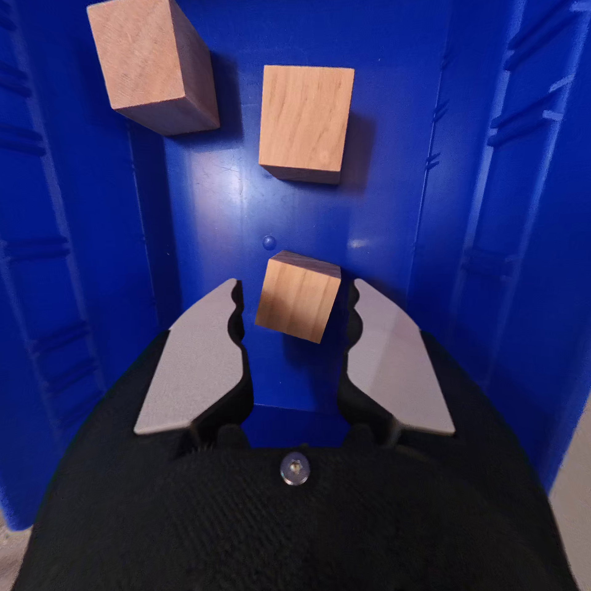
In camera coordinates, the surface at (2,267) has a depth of 11 centimeters.
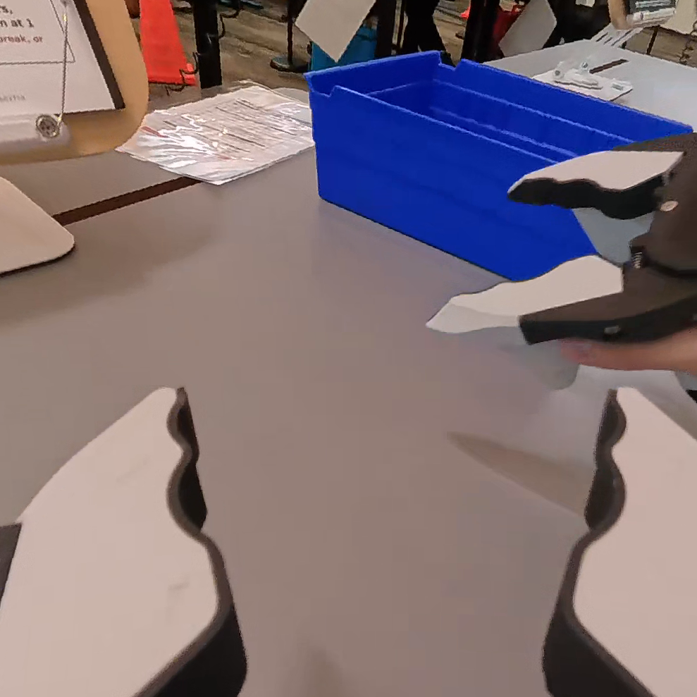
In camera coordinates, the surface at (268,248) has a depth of 49 centimeters.
